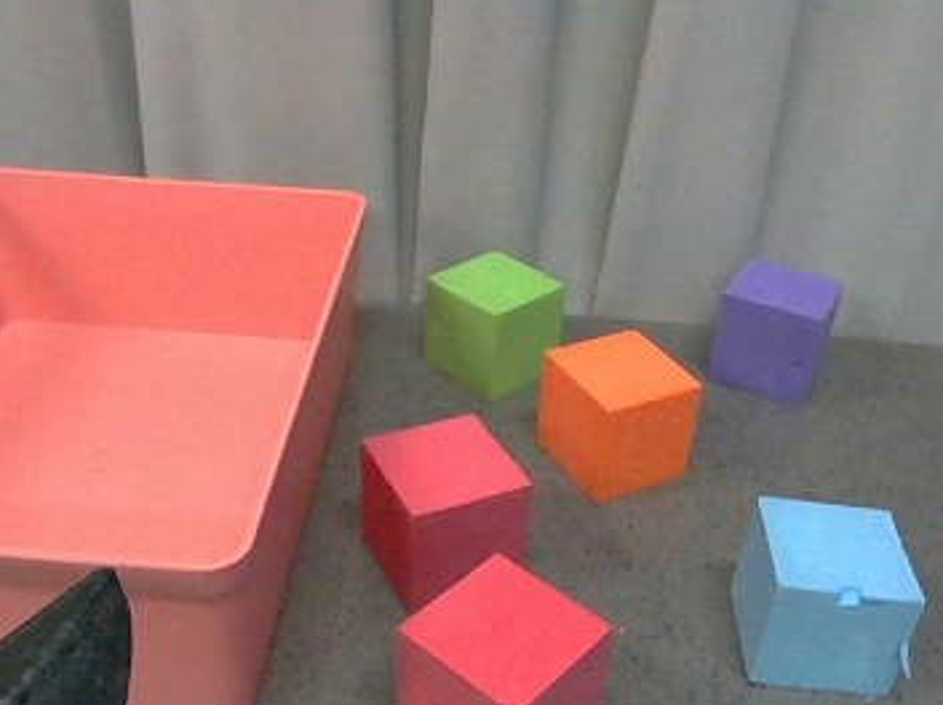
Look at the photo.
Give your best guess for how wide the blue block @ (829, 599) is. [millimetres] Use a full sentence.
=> The blue block @ (829, 599) measures 83 mm across.
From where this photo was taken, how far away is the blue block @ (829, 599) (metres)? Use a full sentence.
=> The depth of the blue block @ (829, 599) is 0.430 m.
